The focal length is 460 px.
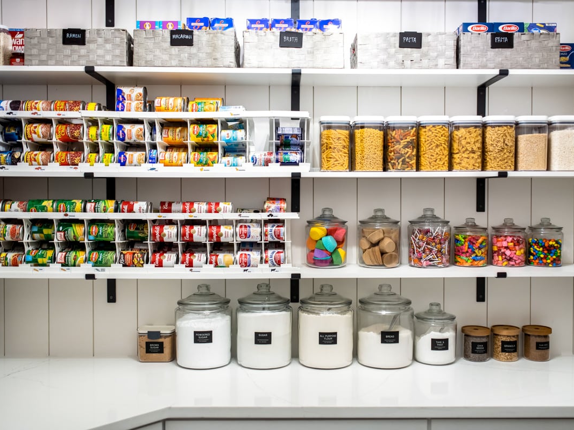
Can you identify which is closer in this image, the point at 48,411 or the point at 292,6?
the point at 48,411

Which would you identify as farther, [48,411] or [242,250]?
[242,250]

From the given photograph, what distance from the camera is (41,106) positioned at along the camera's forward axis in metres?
2.00

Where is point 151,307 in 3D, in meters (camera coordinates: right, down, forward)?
(-0.65, 0.45, 2.26)

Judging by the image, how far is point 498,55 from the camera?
6.47ft

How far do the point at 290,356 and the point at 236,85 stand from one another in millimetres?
1288

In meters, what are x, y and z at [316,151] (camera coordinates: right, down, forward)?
(0.14, -0.31, 2.25)

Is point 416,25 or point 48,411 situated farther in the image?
point 416,25

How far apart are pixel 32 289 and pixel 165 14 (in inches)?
58.0

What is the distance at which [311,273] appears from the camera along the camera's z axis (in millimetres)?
1962

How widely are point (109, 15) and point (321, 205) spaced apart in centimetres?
136

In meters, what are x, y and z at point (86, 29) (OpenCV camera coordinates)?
(-0.85, -0.79, 2.00)

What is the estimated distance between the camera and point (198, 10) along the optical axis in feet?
7.39

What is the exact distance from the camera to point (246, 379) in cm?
188

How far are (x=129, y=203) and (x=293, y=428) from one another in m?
1.13

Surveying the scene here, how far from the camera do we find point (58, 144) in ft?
6.67

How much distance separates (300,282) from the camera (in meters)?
2.24

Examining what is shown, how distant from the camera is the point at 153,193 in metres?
2.24

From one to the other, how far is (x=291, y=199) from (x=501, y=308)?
1158 mm

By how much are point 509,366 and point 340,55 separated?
5.10 feet

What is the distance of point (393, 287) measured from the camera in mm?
2248
